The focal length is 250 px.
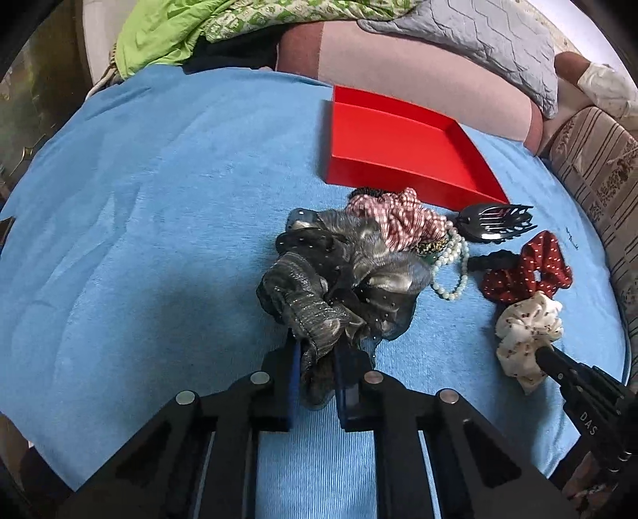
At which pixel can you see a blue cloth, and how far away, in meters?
(160, 200), 0.198 meters

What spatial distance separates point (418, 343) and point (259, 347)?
0.367 feet

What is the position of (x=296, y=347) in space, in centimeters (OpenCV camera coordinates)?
(-0.9, 3.3, 9.7)

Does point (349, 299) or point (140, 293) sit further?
point (140, 293)

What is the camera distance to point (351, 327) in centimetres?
11.4

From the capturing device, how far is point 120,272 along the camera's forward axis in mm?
154

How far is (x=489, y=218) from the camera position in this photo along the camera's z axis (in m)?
0.218

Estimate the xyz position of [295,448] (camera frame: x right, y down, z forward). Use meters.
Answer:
(-0.013, 0.108, 0.117)

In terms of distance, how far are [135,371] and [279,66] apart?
0.643 meters

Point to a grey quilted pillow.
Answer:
(479, 40)

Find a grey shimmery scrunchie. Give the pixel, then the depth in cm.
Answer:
[319,292], 11.1 cm

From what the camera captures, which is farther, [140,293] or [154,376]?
[140,293]

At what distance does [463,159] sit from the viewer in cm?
32.4

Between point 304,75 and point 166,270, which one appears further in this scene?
point 304,75

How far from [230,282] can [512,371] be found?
240 millimetres

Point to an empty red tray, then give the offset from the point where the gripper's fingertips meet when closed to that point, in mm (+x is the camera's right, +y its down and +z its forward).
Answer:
(399, 148), offset (115, -201, 171)

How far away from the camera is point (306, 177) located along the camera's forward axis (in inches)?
9.43

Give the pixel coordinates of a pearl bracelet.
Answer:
(451, 272)

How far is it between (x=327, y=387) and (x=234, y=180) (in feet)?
0.672

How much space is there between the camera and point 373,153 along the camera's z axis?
0.282 metres

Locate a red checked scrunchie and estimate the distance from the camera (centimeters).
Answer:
(399,220), 16.3 centimeters

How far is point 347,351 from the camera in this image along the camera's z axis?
0.313ft

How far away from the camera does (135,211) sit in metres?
0.186
